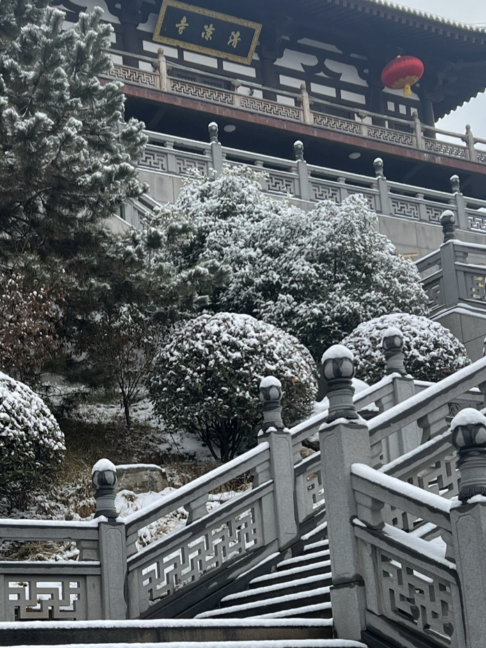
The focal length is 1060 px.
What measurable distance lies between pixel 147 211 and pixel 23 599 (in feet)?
40.1

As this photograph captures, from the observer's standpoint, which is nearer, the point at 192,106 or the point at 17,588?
the point at 17,588

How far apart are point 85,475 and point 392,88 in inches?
923

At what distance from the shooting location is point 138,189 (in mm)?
18293

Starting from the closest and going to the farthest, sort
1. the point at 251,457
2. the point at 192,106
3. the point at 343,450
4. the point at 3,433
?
the point at 343,450 → the point at 251,457 → the point at 3,433 → the point at 192,106

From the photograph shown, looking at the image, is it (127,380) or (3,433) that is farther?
(127,380)

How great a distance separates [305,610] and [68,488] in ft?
24.6

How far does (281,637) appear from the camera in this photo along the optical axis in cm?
727

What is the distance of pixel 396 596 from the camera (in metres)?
7.14

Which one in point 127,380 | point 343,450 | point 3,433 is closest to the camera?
point 343,450

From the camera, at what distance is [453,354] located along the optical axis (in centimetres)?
1644

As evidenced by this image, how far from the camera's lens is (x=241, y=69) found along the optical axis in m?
32.9

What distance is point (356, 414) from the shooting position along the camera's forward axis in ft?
27.2

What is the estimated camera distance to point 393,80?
35164 millimetres

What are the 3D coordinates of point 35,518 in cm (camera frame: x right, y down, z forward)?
(-264, 247, 1316)

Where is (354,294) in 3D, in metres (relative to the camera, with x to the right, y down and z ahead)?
(1.90, -0.47, 18.68)

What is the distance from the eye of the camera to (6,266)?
1614 centimetres

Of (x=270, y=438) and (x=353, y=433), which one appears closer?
(x=353, y=433)

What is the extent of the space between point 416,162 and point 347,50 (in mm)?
5184

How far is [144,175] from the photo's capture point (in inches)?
903

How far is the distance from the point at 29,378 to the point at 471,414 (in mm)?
9914

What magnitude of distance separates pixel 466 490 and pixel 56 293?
411 inches

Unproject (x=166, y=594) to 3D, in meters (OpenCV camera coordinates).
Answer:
(-0.69, 2.43, 9.32)
